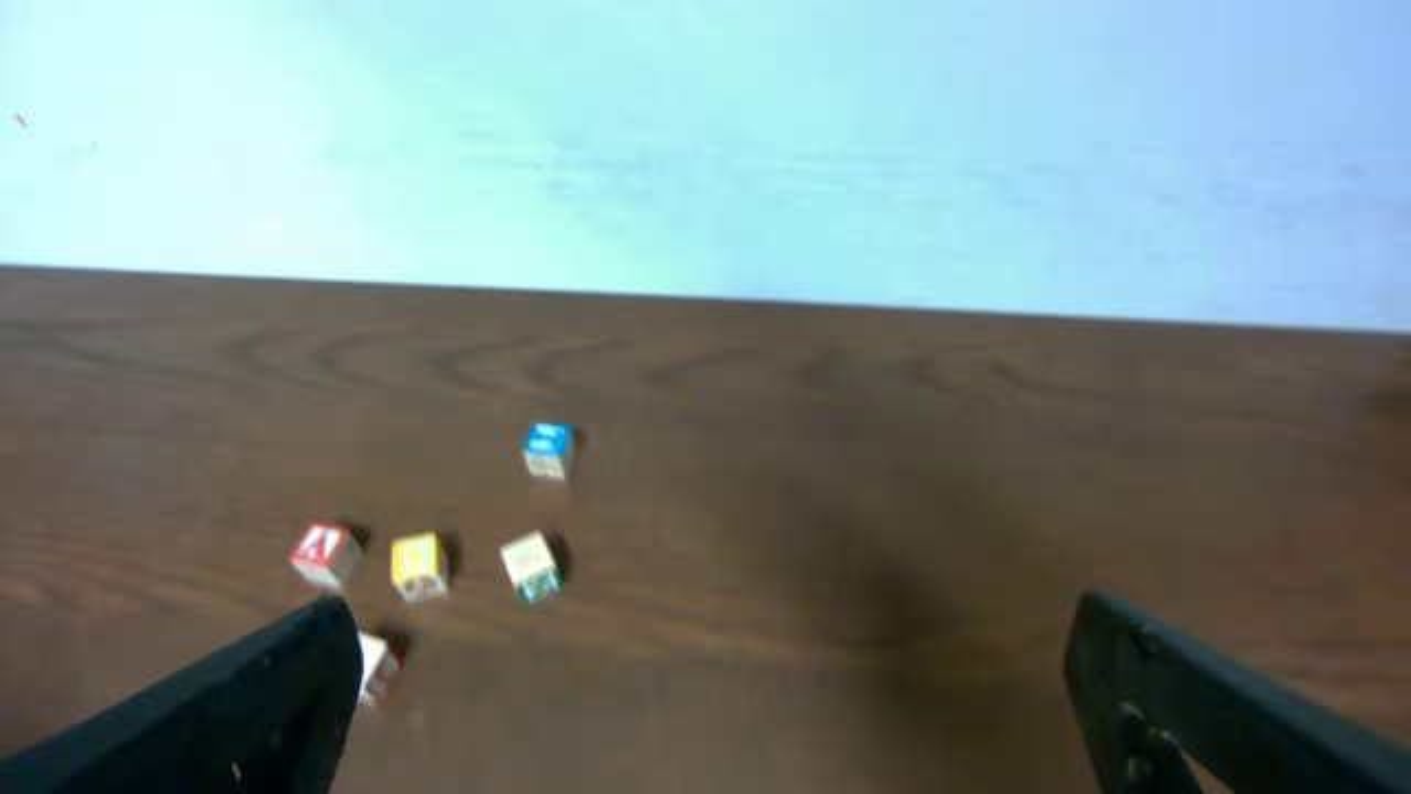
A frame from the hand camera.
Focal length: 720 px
Depth to the block near (419,552), please. [centimetres] Digits only. -> 49.1
To grasp the block near (419,552), what opening width is needed in centimetres? Digits only. -> 3.8
